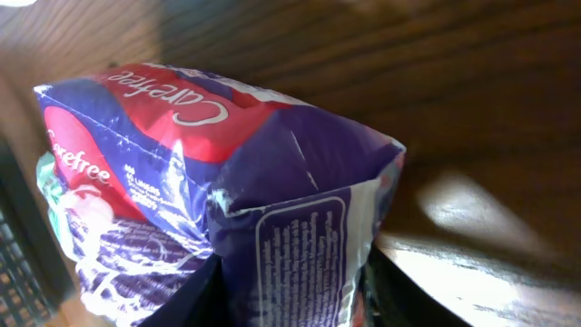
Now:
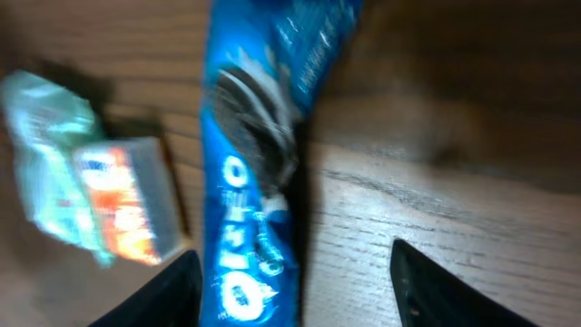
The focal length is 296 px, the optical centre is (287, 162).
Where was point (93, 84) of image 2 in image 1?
hidden
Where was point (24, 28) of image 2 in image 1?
[42, 126]
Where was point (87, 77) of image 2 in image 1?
hidden
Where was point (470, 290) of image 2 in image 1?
on the gripper
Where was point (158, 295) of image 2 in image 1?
on the gripper
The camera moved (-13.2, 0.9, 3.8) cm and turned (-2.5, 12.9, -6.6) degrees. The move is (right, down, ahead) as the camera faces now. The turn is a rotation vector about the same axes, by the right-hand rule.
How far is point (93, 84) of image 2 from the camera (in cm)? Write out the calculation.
Match in image 1: hidden, so can't triangulate
Depth by eye: about 18.5 cm
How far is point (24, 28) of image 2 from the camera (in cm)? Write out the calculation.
Match in image 1: (42, 126)
Lens distortion: small
Corrected for the turn = (42, 126) rotated by (2.5, -12.9, 6.6) degrees = (-93, 61)
Disparity in x = -93 - 24 = -117 px
Pixels from centre = -93 - 287 = -380 px
Depth = (focal length * move right - pixels from centre * move ahead) / disparity = (296 * (-13.2) - (-380) * 3.8) / (-117) = (-3907.2 - (-1444)) / (-117) = -2463.2 / (-117) = 21.1 cm
